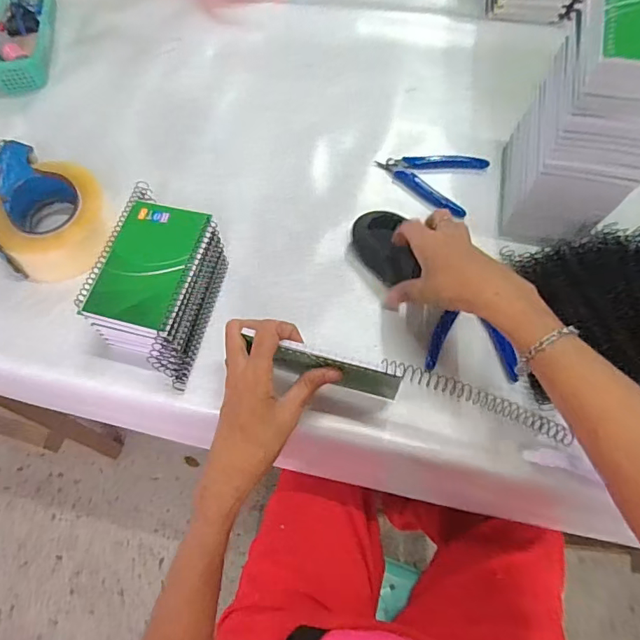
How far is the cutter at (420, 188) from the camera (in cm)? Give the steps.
Edges: (376, 163), (489, 165)
Real size across the line of sight: about 13.3 cm
Size in pixels = sqrt((489 - 376)^2 + (165 - 163)^2) = 113 px
Focal length: about 480 px
Distance from the camera = focal length * real size / size in pixels = 480 * 13.3 / 113 = 56.5 cm
